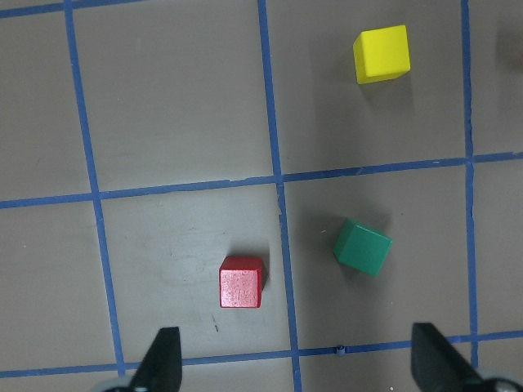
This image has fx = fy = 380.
Q1. Which side of the image is free of the yellow cube at 382,59, right or left?
A1. left

Q2. If y coordinates were measured upward from the bottom edge of the photo, which of the small matte red block at 240,273 or the yellow cube at 382,59 would have the smaller y?
A2. the small matte red block

Q3. Suppose the yellow cube at 382,59 gets bumped rightward in the photo. Does that move it toward the centre?
A3. no

Q4. With y measured upward from the image's bottom edge, which of the small matte red block at 240,273 or the yellow cube at 382,59 comes first when sorting by y descending?
A4. the yellow cube

